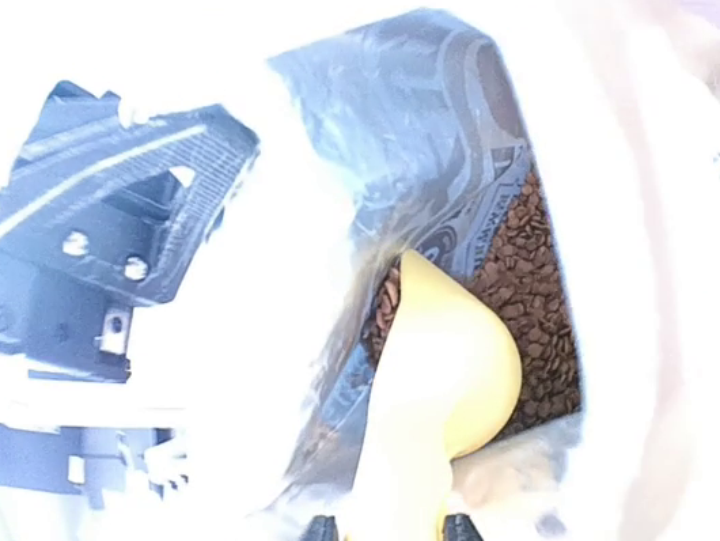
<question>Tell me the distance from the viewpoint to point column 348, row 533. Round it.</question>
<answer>Approximately 8 cm</answer>
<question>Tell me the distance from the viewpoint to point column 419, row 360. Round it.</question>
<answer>Approximately 13 cm</answer>
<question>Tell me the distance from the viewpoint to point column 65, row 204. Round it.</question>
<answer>Approximately 9 cm</answer>
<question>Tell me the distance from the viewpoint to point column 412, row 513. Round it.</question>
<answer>Approximately 8 cm</answer>
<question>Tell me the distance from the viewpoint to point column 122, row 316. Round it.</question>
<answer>Approximately 14 cm</answer>
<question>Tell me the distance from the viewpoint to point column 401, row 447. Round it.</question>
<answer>Approximately 10 cm</answer>
